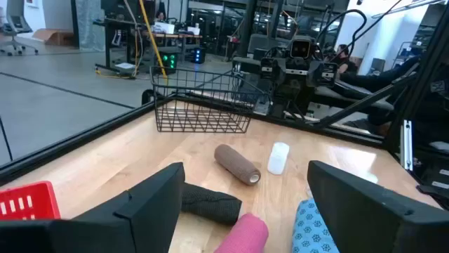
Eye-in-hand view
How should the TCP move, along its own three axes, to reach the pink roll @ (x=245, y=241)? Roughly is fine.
Measured from the fingertips in gripper coordinates, the pink roll @ (x=245, y=241) lies 11 millimeters to the right, 149 millimeters down and 99 millimeters forward.
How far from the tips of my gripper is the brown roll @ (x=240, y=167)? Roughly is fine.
Estimated at 305 millimeters.
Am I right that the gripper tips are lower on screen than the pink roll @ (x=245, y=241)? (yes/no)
No.
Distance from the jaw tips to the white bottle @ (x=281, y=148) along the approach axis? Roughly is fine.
Close to 316 millimeters.
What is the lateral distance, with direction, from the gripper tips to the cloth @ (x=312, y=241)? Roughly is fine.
About 95 millimeters to the right.
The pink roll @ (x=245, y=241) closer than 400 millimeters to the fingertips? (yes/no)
yes
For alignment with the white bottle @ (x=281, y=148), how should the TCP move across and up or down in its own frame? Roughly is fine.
It's 99 millimeters to the right and 136 millimeters down in the gripper's frame.
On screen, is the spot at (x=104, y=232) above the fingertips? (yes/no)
No.
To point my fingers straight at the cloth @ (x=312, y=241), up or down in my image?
Head down to aim at the cloth @ (x=312, y=241).
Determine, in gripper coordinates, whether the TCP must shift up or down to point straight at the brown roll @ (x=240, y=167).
In the gripper frame, the vertical direction toward the brown roll @ (x=240, y=167) is down.
